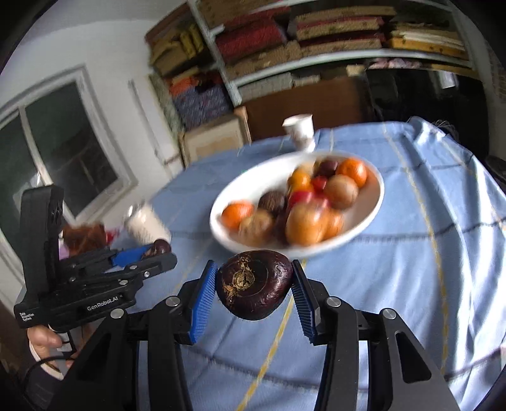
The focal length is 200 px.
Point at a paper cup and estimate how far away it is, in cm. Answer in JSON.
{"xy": [297, 126], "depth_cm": 42.4}
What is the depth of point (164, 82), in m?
1.343
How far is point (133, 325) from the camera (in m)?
0.062
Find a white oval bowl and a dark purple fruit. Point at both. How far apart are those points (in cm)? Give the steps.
White oval bowl: pixel (271, 174), depth: about 37.3 cm
Dark purple fruit: pixel (253, 281), depth: about 10.4 cm
Offset across the image: about 12.1 cm
Depth offset = 37.3 - 10.4 = 26.9 cm
Total distance = sqrt(offset across the image^2 + depth offset^2) = sqrt(12.1^2 + 26.9^2) = 29.5 cm
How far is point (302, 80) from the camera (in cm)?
104.8
